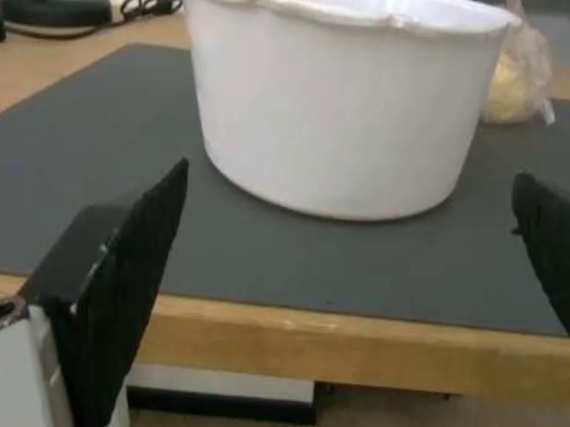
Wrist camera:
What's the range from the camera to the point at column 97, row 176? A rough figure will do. The scene depth at the point at column 97, row 176 is 29 cm.
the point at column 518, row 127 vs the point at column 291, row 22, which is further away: Of the point at column 518, row 127 and the point at column 291, row 22, the one with the larger depth is the point at column 518, row 127.
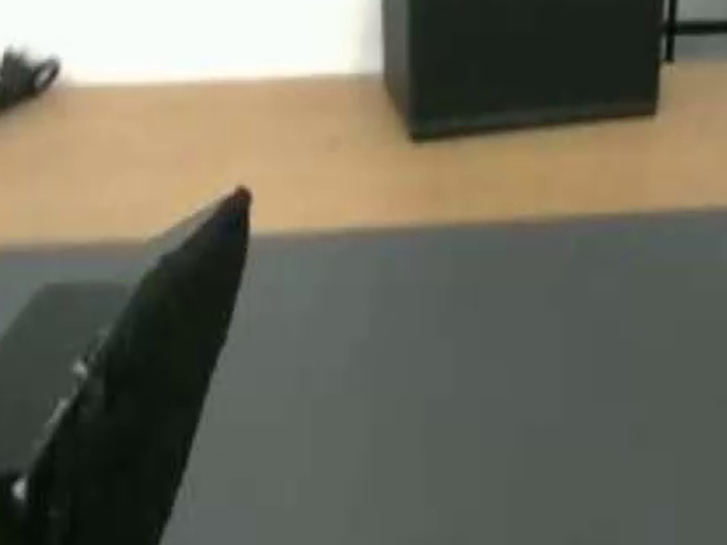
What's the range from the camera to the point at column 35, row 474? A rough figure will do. The scene depth at the point at column 35, row 474 is 9 cm.
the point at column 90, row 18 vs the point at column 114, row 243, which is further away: Of the point at column 90, row 18 and the point at column 114, row 243, the one with the larger depth is the point at column 90, row 18.
